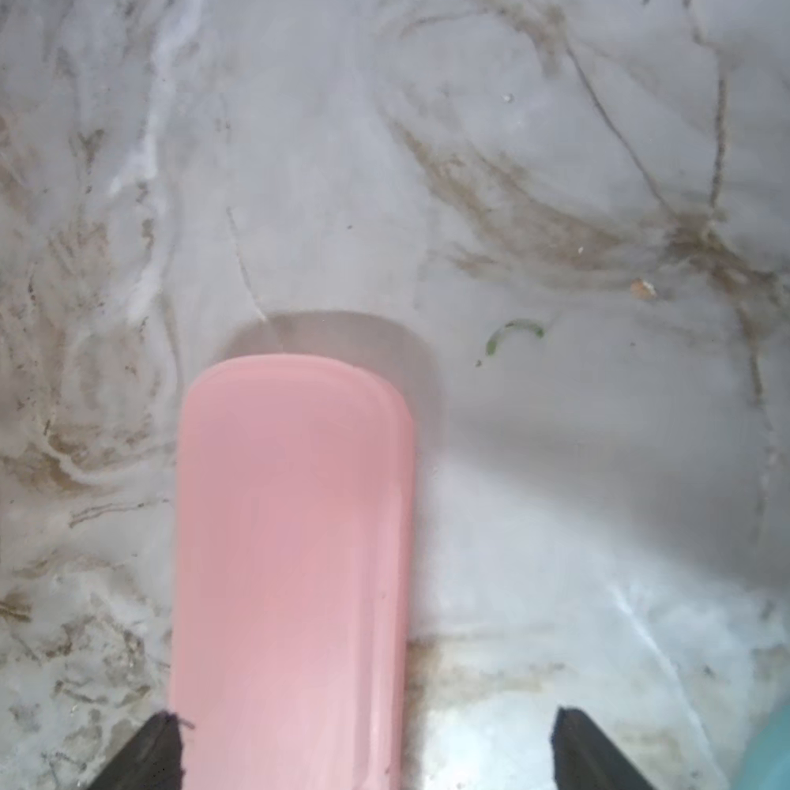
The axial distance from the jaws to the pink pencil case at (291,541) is 6.2 centimeters.
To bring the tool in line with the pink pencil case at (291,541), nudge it left.
